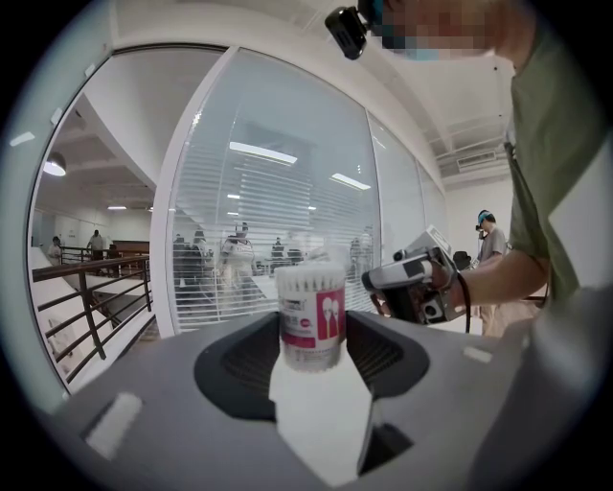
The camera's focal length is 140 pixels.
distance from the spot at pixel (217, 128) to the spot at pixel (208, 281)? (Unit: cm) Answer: Around 58.6 centimetres.
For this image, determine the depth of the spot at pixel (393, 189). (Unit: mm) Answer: Depth: 1001 millimetres.
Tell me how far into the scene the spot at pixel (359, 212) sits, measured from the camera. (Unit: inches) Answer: Estimated at 30.9 inches.
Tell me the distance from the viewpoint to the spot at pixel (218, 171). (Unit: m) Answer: Somewhere near 0.440 metres.
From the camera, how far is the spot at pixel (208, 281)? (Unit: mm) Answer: I'd estimate 427 millimetres.
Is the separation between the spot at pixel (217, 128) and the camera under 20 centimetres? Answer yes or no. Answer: no
